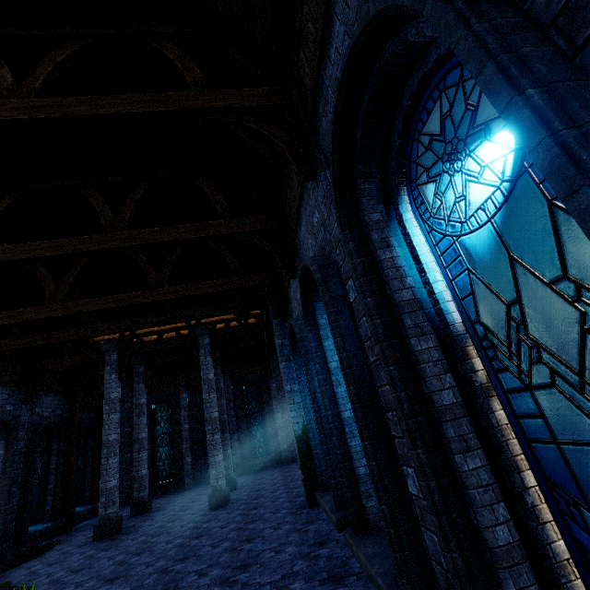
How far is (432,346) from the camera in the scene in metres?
2.30

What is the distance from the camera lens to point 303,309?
5.61 meters

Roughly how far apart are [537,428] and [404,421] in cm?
80

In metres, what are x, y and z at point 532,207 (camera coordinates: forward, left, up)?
(1.67, -1.35, 0.49)

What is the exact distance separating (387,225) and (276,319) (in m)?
8.07

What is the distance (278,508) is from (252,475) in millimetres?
9405

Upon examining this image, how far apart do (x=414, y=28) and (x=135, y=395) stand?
17.5 metres

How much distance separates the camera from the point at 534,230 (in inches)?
66.3

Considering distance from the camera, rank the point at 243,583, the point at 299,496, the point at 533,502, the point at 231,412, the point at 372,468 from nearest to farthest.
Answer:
the point at 533,502 → the point at 372,468 → the point at 243,583 → the point at 299,496 → the point at 231,412

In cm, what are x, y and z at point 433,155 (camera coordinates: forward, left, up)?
(239, -112, 113)

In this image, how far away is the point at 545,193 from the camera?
1.59 metres

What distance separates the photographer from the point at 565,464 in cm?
172

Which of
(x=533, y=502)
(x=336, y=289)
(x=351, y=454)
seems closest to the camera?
(x=533, y=502)

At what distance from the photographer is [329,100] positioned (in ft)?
11.0

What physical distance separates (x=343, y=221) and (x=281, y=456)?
777 inches

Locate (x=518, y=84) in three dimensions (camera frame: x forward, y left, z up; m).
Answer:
(1.01, -0.76, 0.72)

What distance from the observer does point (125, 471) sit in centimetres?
1789

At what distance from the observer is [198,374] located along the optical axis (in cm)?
2052

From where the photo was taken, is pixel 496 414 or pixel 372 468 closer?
pixel 496 414

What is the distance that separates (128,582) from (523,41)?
9.67 metres

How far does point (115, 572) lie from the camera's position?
22.6ft

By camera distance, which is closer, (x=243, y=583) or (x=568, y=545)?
(x=568, y=545)

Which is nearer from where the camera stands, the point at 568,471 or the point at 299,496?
the point at 568,471
